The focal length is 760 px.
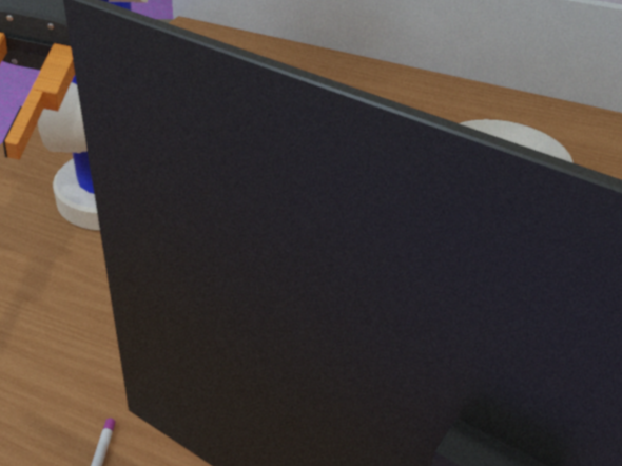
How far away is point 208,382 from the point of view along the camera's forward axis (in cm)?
51.9

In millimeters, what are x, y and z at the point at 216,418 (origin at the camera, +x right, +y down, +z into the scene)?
(-67, 132, 538)

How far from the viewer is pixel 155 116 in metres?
0.40

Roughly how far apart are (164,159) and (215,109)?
2.33 inches

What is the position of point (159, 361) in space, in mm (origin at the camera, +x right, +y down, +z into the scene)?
(-109, 92, 543)

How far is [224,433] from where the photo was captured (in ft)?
1.78

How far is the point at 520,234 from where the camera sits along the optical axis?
1.026 feet

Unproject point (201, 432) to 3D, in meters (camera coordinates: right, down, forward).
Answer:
(-0.081, 0.149, 0.563)

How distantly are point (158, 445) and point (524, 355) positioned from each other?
442 mm

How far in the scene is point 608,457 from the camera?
34.9 cm

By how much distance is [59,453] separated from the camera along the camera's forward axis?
2.229 ft

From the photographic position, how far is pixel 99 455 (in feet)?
2.20

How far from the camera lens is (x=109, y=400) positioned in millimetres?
729

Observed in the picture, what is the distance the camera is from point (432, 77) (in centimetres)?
127.9
